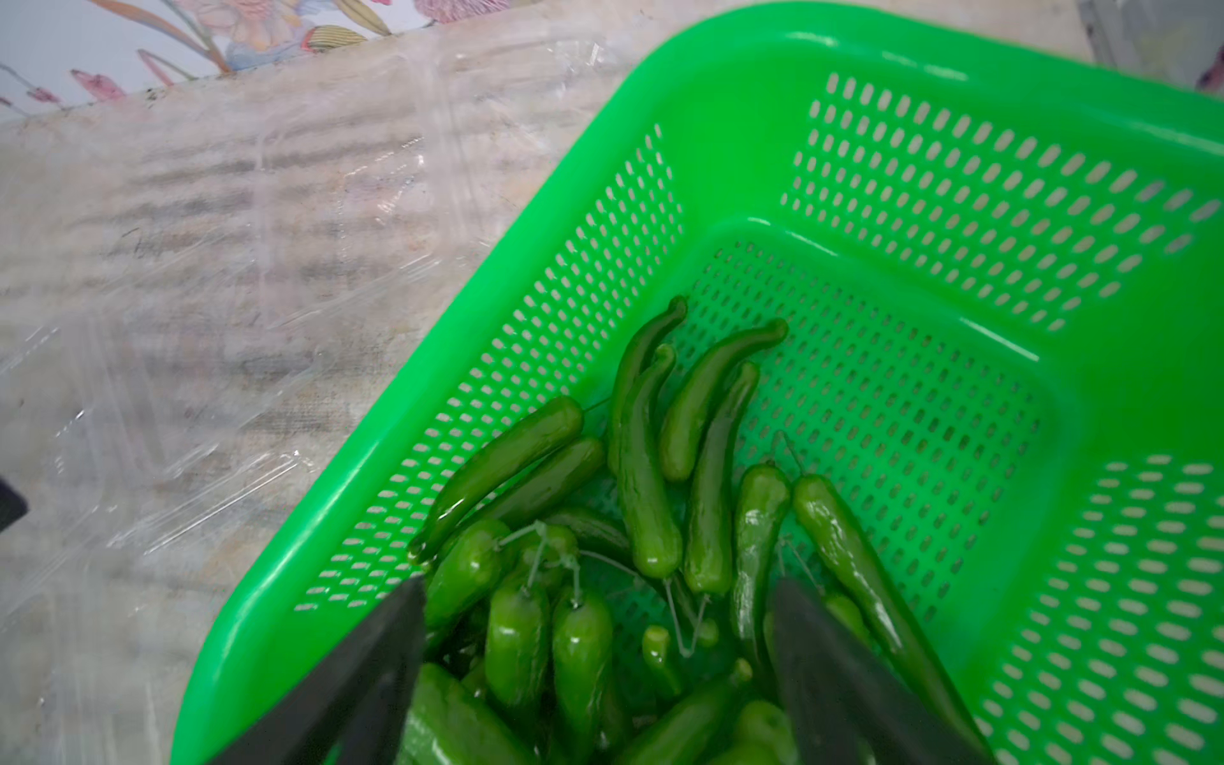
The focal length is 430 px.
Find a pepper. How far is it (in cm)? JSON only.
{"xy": [686, 418], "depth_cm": 20.0}
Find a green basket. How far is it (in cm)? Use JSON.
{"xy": [945, 195], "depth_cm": 18.5}
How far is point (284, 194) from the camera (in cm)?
37.4
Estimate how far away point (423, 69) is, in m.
0.378
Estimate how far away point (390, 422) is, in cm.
16.9
